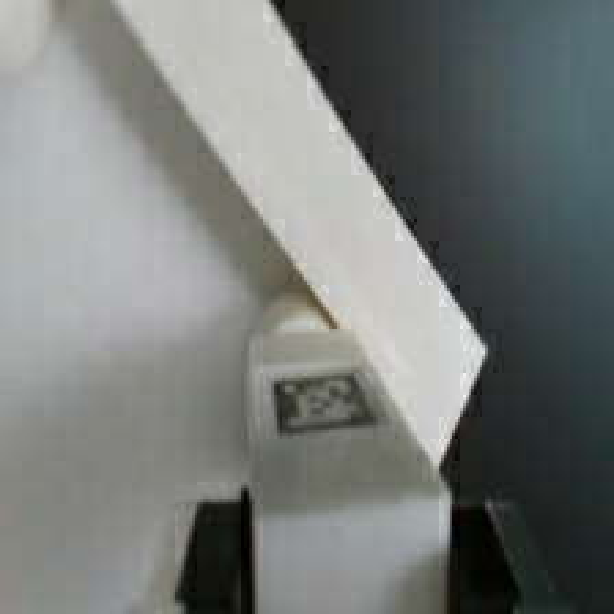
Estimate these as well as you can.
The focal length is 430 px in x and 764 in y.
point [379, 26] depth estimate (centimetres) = 15.3
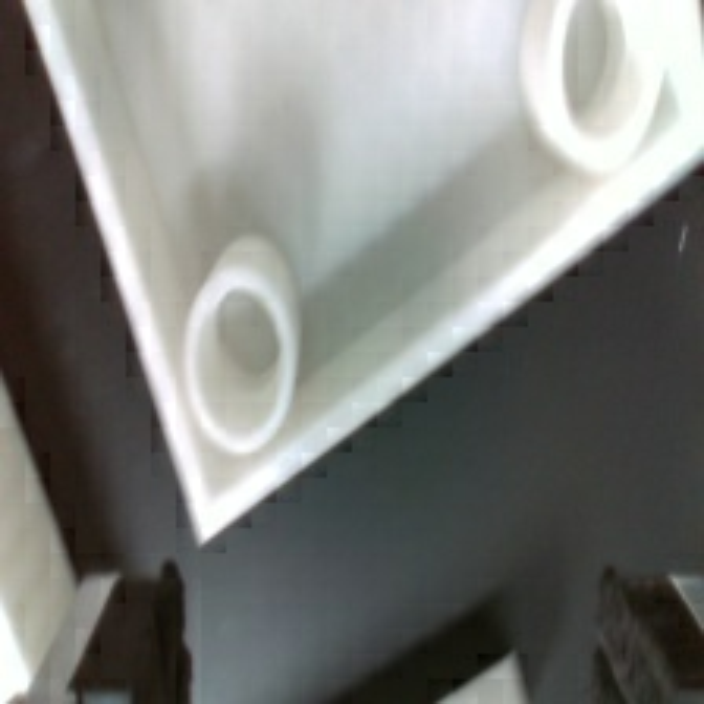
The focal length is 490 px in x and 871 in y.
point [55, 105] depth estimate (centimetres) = 15.8
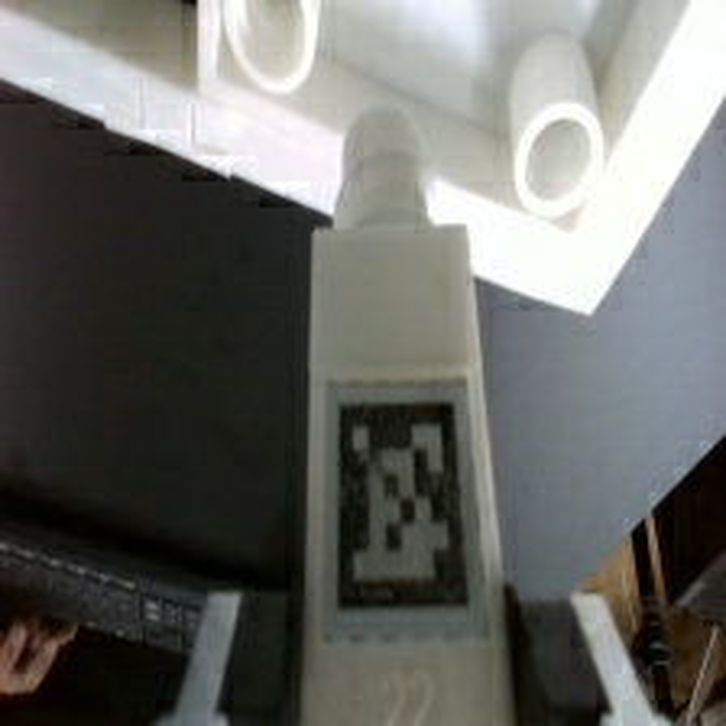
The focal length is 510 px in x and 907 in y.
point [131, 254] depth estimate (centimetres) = 28.6
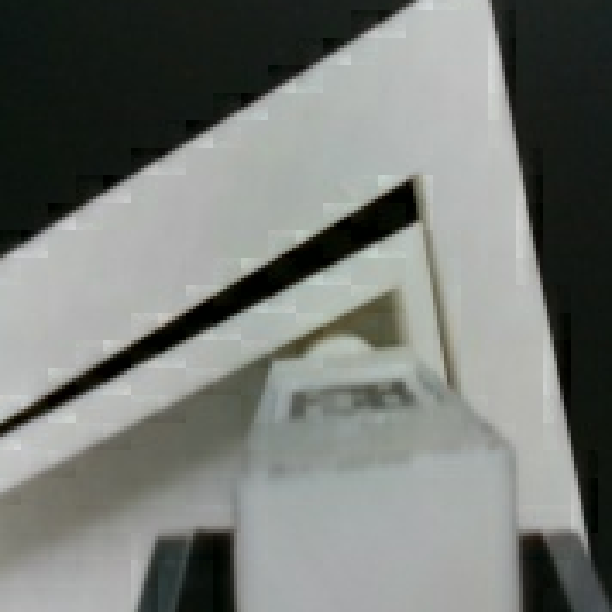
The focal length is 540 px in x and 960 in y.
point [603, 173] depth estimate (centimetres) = 13.7
